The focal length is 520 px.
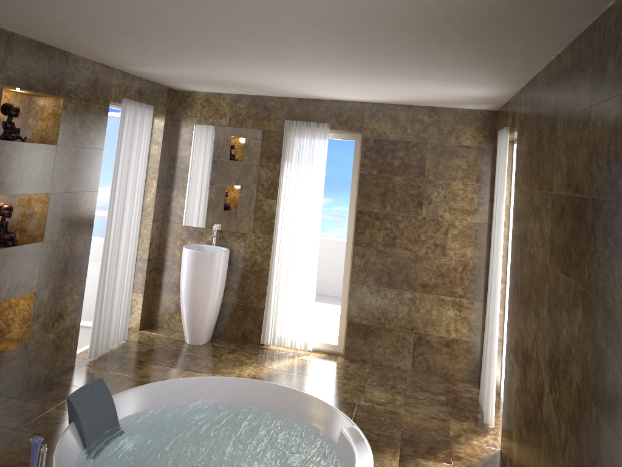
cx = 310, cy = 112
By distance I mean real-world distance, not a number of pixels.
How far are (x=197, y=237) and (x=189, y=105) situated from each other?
141 centimetres

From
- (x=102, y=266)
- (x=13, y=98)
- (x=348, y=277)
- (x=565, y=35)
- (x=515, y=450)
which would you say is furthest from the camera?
(x=348, y=277)

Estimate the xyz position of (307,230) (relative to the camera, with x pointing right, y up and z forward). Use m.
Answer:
(-0.03, -1.18, 5.26)

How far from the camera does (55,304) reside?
405 centimetres

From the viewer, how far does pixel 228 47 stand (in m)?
3.31

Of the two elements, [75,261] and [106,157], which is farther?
[106,157]

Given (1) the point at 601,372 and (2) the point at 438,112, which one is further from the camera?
(2) the point at 438,112

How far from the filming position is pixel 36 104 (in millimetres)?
4026

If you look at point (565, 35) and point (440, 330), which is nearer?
point (565, 35)

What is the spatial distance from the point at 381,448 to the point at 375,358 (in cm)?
178

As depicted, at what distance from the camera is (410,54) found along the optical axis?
304cm

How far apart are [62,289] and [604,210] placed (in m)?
3.89

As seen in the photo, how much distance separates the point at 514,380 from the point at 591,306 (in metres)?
1.69

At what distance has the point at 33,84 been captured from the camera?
12.0 feet

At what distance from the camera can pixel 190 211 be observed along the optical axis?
5545mm

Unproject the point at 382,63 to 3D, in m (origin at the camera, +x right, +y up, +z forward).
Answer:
(0.46, 0.31, 3.37)

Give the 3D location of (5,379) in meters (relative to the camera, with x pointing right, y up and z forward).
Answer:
(-2.10, -1.83, 3.61)

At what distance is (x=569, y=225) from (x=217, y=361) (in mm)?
3556

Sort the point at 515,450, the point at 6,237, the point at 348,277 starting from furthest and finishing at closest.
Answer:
the point at 348,277 → the point at 6,237 → the point at 515,450

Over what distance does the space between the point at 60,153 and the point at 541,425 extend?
140 inches

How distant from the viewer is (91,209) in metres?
4.41

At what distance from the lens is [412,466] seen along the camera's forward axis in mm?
3296

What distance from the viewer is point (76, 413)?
305 centimetres
